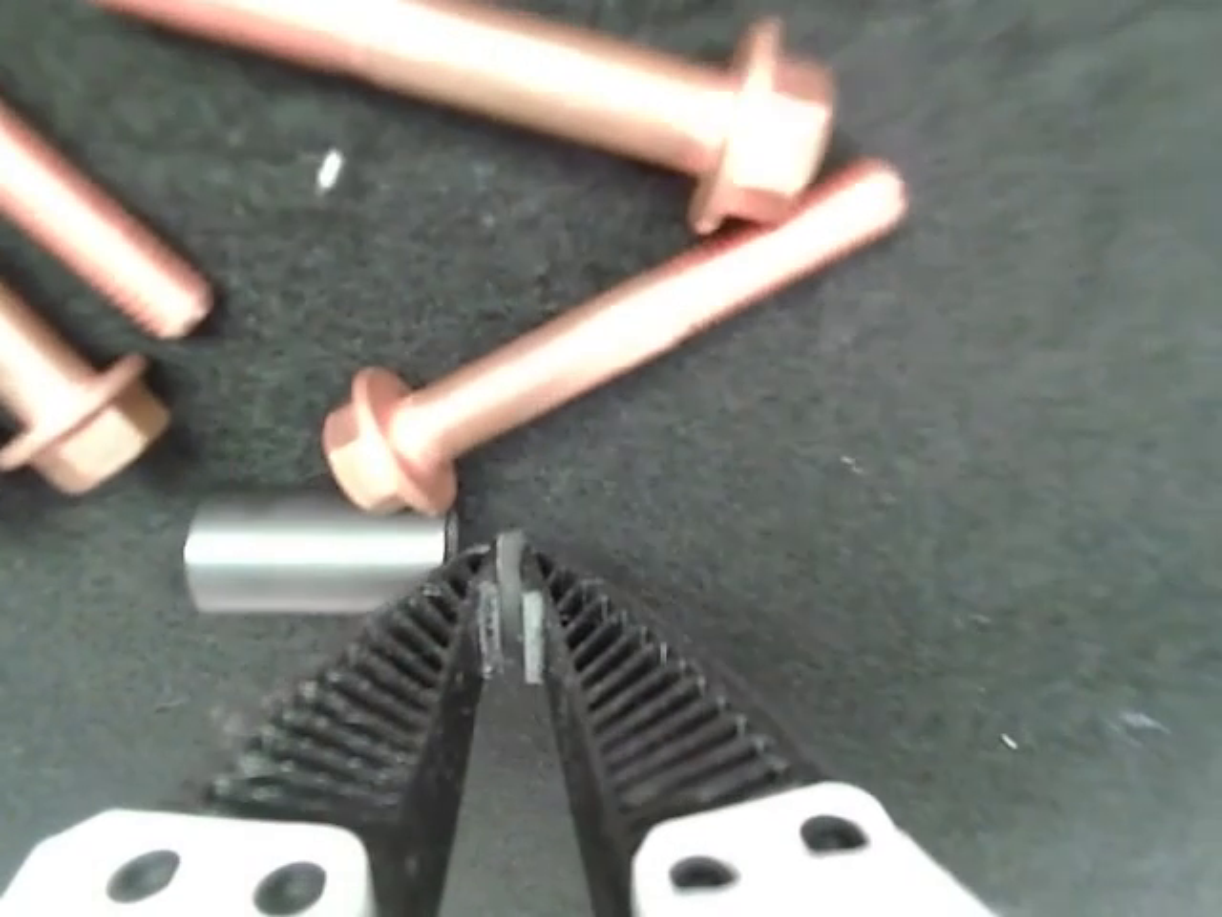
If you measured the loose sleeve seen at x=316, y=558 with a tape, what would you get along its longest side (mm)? roughly 36 mm
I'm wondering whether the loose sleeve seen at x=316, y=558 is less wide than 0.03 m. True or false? true
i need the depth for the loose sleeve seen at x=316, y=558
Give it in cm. roughly 12.1 cm
